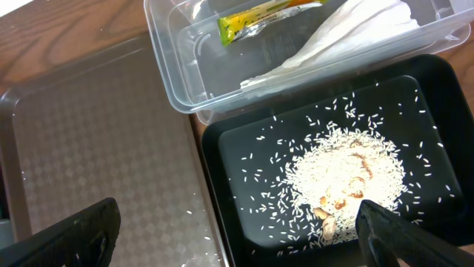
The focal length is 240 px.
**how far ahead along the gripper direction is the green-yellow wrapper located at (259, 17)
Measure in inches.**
9.5 in.

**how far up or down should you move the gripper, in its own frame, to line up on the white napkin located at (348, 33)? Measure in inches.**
Up: 2.4 in.

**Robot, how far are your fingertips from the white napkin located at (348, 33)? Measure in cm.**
26.8 cm.

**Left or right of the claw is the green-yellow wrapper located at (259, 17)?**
Right.

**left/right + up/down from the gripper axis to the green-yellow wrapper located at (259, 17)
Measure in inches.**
Right: 1.1 in, then up: 3.0 in.

